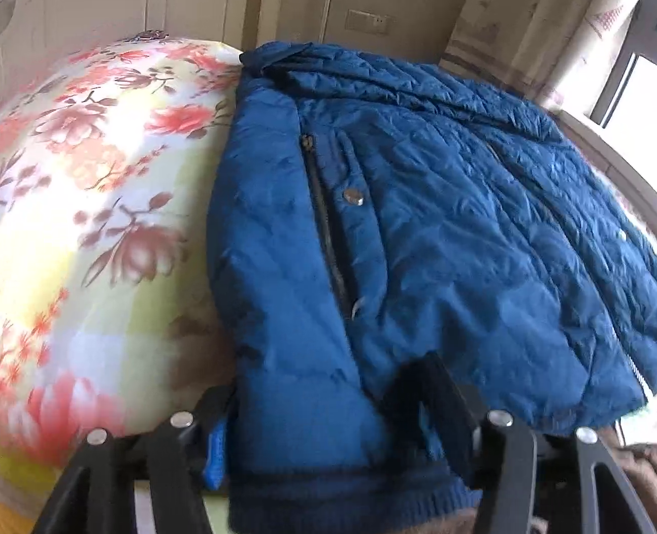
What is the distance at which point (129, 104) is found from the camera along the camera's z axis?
25.1cm

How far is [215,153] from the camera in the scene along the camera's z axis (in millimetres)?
233

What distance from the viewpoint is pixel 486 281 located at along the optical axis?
0.477 feet

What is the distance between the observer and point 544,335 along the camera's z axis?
0.126m

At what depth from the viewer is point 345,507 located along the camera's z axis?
7.4 cm

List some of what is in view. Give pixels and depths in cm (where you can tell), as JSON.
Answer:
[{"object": "blue quilted jacket", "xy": [421, 231], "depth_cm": 16.6}, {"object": "floral bedspread", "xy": [65, 200]}]

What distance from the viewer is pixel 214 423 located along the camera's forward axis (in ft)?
0.249

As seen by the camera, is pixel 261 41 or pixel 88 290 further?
pixel 261 41

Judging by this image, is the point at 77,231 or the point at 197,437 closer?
the point at 197,437

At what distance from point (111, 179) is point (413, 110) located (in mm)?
303

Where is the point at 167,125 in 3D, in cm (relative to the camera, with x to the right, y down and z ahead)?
(-15.9, -14.0, 25.7)

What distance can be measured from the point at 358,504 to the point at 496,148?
322mm

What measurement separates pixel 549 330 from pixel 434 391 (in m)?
0.086

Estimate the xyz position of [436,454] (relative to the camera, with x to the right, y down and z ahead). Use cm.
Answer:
(3.8, 6.7, 9.3)

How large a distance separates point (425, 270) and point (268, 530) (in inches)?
5.08

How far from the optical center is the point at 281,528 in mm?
69

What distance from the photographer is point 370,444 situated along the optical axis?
91 millimetres

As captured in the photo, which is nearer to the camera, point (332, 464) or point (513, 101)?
point (332, 464)
